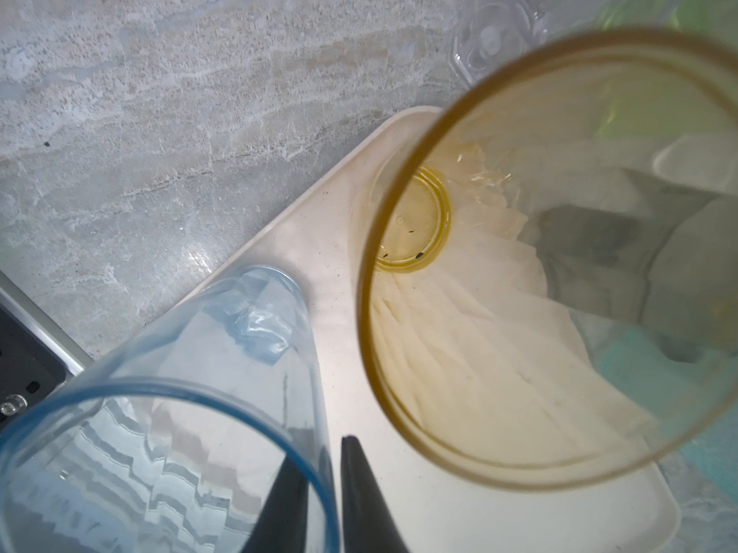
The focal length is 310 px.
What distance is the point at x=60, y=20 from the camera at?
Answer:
About 14.9 centimeters from the camera.
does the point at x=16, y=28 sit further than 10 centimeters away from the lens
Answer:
yep
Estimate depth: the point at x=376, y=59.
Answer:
About 18.0 centimeters from the camera.
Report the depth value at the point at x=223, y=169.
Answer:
Somewhere near 18.0 centimeters.
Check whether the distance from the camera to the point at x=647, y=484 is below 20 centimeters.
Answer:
nope
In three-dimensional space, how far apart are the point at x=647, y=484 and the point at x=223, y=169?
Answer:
Approximately 39.5 centimeters.
